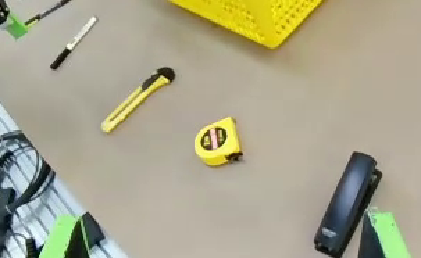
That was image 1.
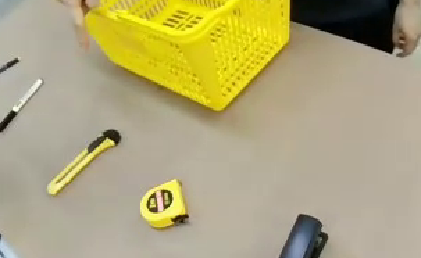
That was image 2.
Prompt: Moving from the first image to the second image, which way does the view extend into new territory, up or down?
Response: Up

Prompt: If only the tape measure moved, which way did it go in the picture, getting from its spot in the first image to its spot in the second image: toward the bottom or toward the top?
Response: Toward the bottom

